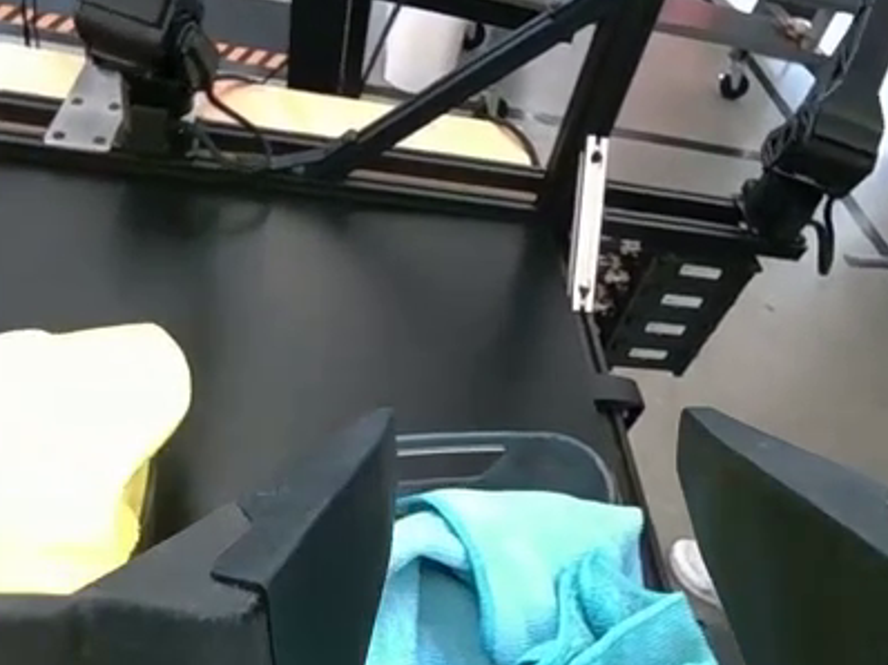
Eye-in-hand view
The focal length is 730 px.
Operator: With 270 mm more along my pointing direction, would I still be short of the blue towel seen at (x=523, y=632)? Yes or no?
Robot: no
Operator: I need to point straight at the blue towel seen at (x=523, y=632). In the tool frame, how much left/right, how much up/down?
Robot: 10 mm to the right / 158 mm down
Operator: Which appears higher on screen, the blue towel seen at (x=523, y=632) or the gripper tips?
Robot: the gripper tips
